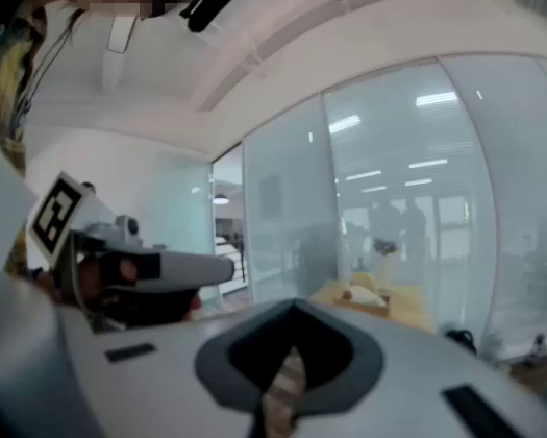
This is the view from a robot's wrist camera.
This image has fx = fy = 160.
For the spot at (x=242, y=100) versus the spot at (x=419, y=220), the deeper object is the spot at (x=242, y=100).
For the spot at (x=268, y=82) versus the spot at (x=355, y=268), closer to the camera is the spot at (x=355, y=268).
The spot at (x=355, y=268) and the spot at (x=297, y=146) are 115 cm apart.
When the spot at (x=248, y=233) and the spot at (x=231, y=196) are compared by distance to the camera, the closer is the spot at (x=248, y=233).
The spot at (x=248, y=233) and the spot at (x=242, y=100) are 202 cm apart.
From where the picture was taken, the spot at (x=297, y=146) is about 138 cm away.
